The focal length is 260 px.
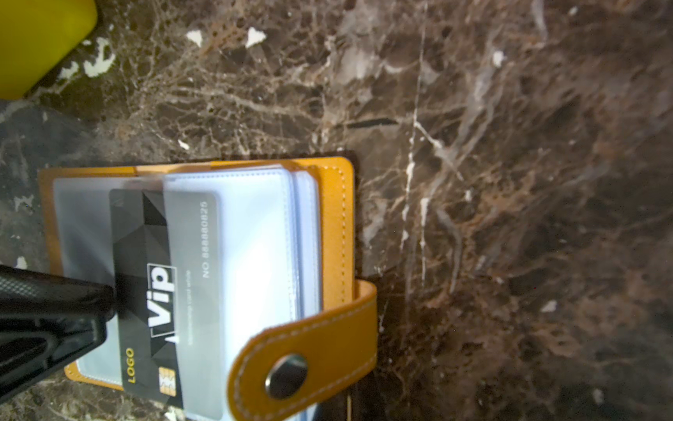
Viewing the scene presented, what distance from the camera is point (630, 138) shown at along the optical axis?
0.07 m

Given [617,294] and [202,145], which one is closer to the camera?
[617,294]

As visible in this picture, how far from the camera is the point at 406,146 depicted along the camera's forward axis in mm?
85

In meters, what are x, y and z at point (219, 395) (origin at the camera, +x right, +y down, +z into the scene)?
(-0.046, 0.068, 0.104)

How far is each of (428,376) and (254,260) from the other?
0.07m

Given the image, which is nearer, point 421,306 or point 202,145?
point 421,306

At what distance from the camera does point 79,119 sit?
0.446 feet

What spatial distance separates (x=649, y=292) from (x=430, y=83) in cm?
8.1

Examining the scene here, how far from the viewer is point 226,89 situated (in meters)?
0.11

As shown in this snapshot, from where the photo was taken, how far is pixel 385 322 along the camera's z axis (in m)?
0.09

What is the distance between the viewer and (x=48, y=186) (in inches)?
5.29

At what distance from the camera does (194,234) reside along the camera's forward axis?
0.330 ft

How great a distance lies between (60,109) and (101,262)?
0.08m

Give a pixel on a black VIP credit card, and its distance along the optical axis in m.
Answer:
[149, 282], 0.111 m

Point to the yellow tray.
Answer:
(25, 27)

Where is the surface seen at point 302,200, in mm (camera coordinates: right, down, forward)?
(-11, -3, 87)

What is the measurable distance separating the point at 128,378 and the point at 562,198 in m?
0.18

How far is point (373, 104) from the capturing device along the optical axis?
0.286ft

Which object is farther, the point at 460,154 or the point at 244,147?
the point at 244,147
